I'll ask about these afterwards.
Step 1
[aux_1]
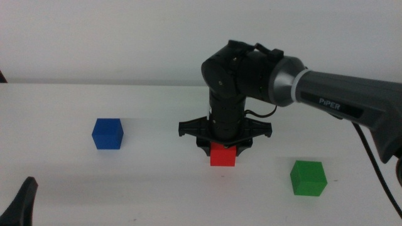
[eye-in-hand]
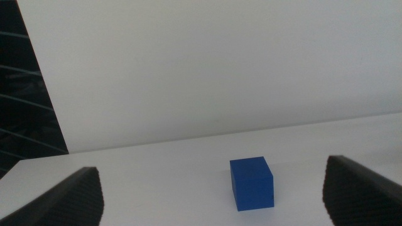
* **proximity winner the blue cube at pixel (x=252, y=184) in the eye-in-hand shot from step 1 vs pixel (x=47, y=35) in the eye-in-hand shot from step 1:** The blue cube at pixel (x=252, y=184) in the eye-in-hand shot from step 1
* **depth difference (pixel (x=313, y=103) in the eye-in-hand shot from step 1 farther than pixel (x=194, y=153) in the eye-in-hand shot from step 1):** 9 centimetres
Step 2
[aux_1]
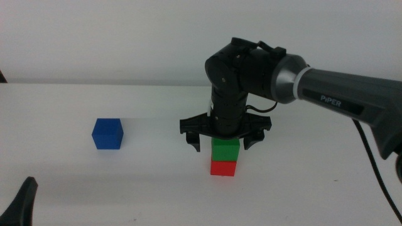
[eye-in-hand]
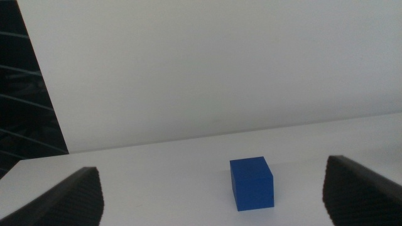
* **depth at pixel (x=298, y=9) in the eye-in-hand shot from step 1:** 56 centimetres
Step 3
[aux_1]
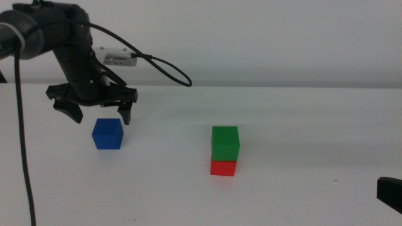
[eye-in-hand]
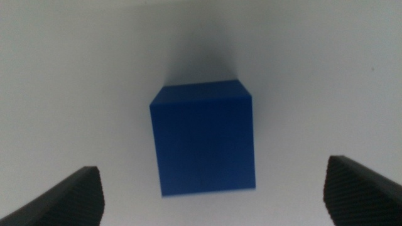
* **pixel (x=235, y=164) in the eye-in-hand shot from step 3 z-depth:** 14 centimetres
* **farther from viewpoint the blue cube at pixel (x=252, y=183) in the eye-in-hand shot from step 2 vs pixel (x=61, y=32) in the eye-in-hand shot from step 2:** Pixel (x=61, y=32) in the eye-in-hand shot from step 2
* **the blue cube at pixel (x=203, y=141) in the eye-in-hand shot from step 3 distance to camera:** 14 centimetres
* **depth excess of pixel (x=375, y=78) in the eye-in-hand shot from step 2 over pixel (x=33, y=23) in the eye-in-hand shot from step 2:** 9 centimetres
